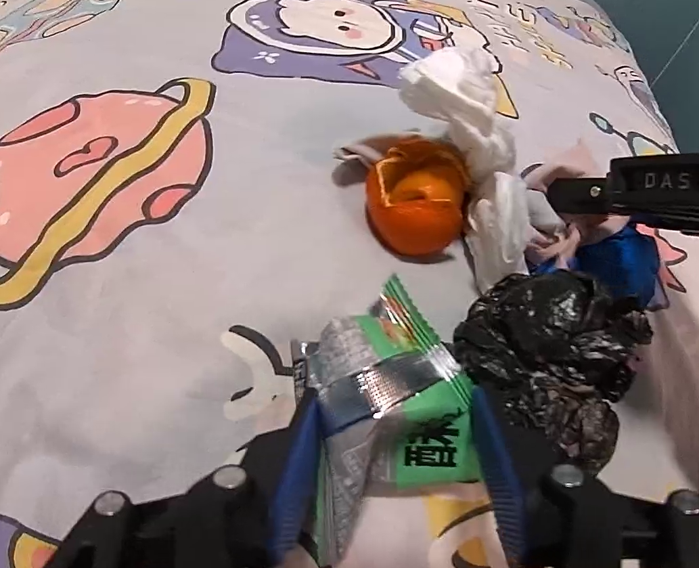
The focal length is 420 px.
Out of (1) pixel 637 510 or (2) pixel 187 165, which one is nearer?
(1) pixel 637 510

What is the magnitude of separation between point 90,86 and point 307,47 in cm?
17.0

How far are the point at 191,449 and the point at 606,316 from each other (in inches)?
5.75

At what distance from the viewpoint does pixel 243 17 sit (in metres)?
0.309

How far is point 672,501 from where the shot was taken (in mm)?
55

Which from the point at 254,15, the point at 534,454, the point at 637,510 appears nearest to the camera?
the point at 637,510

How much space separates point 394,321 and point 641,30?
5.554ft

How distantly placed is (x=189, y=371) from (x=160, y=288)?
1.48 inches

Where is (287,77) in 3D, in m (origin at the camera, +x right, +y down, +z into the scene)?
(-0.046, -0.142, 0.262)

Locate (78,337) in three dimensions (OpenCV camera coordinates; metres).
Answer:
(-0.106, 0.020, 0.136)

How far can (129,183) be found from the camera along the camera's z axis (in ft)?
0.598

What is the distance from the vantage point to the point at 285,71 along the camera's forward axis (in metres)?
0.266

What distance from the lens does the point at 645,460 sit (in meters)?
0.152

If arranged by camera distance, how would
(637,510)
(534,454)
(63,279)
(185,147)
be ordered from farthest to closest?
(185,147)
(63,279)
(534,454)
(637,510)

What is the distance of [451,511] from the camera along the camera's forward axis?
12.9 cm

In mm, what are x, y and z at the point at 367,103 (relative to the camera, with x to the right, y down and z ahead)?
(10, -120, 261)

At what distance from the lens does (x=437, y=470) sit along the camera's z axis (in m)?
0.116

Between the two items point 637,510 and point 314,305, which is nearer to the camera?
point 637,510

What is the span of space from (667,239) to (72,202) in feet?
1.312

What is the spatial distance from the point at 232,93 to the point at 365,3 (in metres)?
0.238

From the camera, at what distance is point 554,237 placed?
189 millimetres

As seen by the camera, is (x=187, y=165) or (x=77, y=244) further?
(x=187, y=165)

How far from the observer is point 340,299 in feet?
0.559
